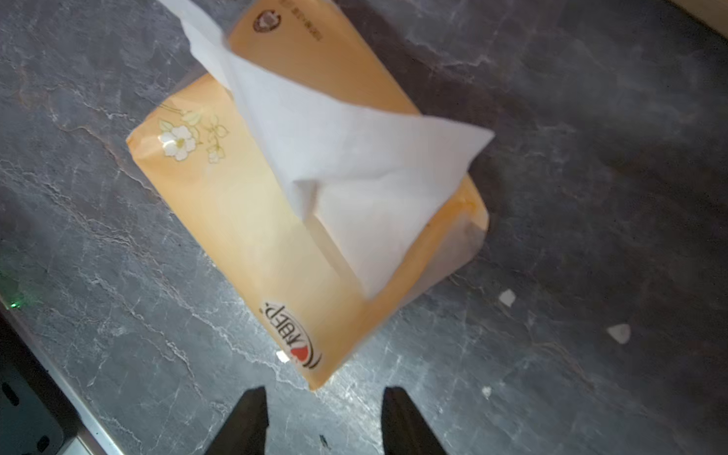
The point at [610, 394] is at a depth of 16.8 cm.
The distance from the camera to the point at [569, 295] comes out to 16.7 cm.
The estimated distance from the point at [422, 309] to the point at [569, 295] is 6.5 cm.
